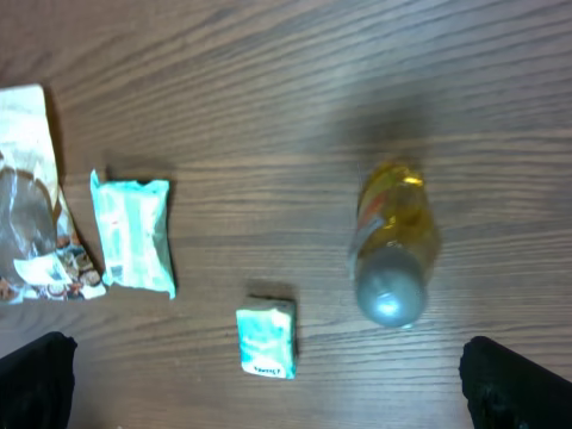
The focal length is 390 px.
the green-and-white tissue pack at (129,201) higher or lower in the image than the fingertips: higher
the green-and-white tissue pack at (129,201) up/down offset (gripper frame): 6.6 centimeters down
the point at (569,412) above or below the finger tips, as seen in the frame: below
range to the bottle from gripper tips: 10.7 centimeters
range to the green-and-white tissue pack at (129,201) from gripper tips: 29.3 centimeters
